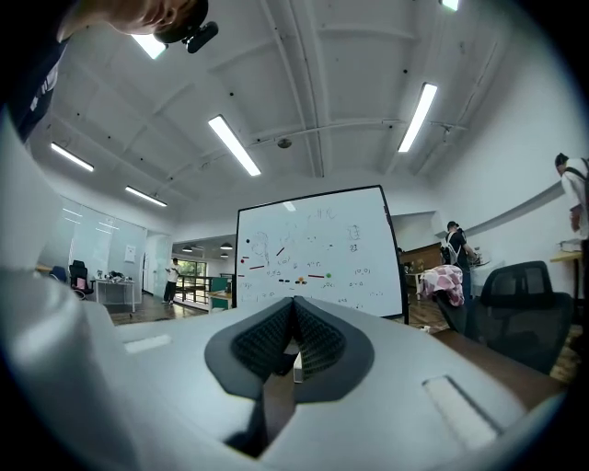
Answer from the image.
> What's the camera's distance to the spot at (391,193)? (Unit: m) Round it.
Around 3.24 meters.
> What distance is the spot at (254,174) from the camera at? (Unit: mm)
Maybe 2459 millimeters.
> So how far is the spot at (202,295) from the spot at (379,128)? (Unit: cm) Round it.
That's roughly 639 centimeters.
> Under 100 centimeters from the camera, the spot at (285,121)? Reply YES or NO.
NO
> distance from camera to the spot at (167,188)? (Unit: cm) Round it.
About 350 centimeters from the camera.
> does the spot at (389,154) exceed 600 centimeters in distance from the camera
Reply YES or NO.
NO
